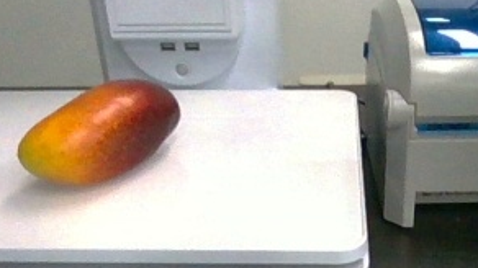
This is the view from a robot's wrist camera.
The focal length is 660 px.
[INFO] the mango end-to-end length: 4 inches
[INFO] true width of the mango: 2 inches
[INFO] viewer distance to the mango: 17 inches
